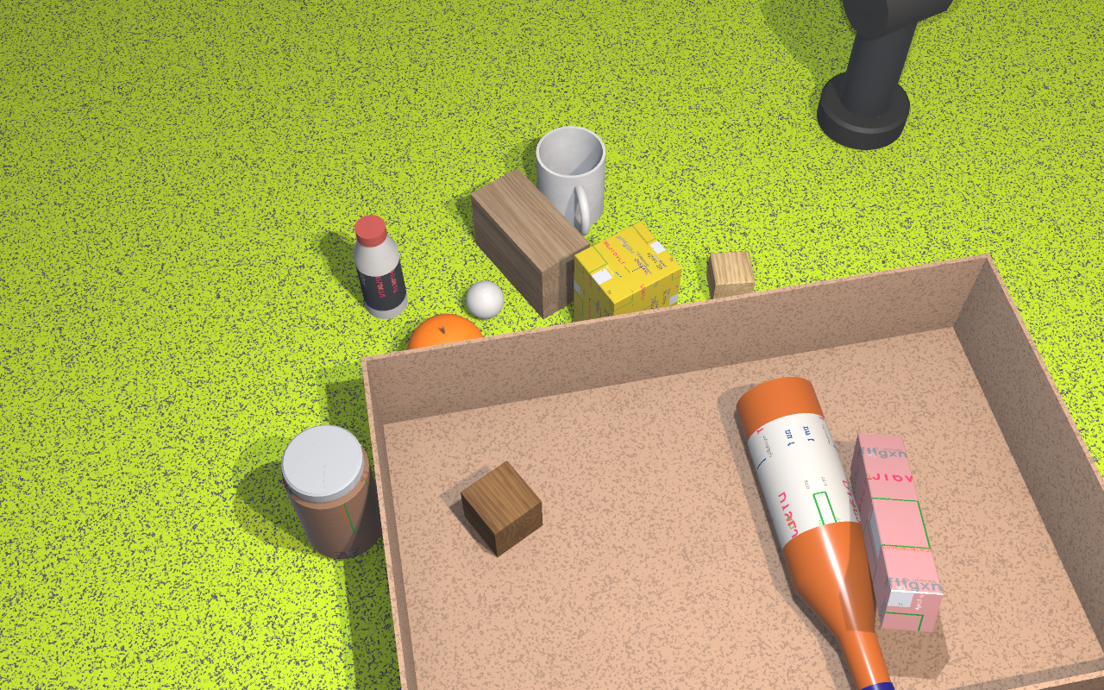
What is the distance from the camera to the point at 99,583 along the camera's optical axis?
3.515 ft

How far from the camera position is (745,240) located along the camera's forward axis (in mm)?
1281

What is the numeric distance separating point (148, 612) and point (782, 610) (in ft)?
1.866

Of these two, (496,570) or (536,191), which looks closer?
(496,570)

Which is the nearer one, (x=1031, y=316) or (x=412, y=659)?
(x=412, y=659)

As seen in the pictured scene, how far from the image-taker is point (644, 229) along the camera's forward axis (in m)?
1.137

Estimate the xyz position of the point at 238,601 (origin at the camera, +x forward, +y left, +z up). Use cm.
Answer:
(106.0, 28.3, -23.2)

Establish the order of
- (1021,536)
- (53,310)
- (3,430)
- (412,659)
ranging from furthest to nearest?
(53,310) > (3,430) > (1021,536) > (412,659)

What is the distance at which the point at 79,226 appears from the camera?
1.303 m

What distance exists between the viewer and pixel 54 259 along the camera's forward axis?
4.193 ft

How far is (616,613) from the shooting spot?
1.047 m

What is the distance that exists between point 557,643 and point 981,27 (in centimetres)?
95.0

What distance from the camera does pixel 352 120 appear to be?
1387 mm

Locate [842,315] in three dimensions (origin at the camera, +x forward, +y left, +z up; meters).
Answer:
(1.151, -0.285, 0.029)

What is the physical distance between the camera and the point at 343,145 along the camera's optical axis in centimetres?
136.5

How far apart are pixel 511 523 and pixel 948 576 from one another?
15.69 inches

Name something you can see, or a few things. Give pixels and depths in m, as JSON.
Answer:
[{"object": "jar", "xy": [332, 491], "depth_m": 0.974}, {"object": "box", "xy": [624, 275], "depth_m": 1.107}]

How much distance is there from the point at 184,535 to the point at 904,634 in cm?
66.2
